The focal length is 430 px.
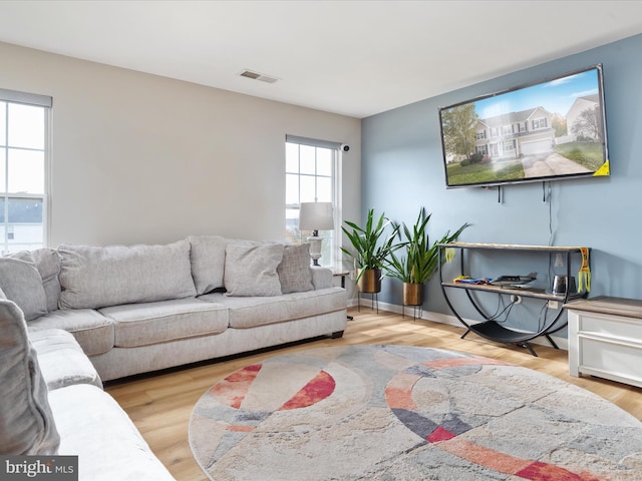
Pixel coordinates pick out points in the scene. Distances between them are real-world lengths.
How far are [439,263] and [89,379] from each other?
3.41 m

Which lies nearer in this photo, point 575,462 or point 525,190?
point 575,462

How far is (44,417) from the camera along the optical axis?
0.72 metres

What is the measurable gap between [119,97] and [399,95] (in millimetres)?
2766

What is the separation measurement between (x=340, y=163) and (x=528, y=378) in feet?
11.0

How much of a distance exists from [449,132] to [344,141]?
149cm

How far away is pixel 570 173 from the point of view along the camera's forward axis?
3.45 meters

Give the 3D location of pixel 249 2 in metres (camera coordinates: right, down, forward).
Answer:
(-0.45, -1.49, 2.67)

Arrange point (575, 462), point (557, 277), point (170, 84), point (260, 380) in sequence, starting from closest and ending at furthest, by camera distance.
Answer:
1. point (575, 462)
2. point (260, 380)
3. point (557, 277)
4. point (170, 84)

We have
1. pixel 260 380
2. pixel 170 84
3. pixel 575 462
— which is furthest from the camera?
pixel 170 84

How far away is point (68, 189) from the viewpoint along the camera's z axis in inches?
138

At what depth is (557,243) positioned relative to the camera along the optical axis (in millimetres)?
3660

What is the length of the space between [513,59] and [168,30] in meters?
2.79

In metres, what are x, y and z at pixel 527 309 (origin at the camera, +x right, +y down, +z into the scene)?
(1.89, 0.63, 3.91)

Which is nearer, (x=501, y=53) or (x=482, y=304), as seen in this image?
(x=501, y=53)

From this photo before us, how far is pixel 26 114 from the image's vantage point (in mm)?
3395

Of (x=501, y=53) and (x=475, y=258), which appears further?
(x=475, y=258)

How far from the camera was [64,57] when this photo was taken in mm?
3484

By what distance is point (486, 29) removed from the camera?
304 centimetres

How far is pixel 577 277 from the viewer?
3.50 m

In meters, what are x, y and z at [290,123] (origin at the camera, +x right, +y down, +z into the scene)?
(-0.35, -1.33, 4.85)

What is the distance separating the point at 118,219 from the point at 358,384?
2.51 meters

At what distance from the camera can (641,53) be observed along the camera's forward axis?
10.3 ft
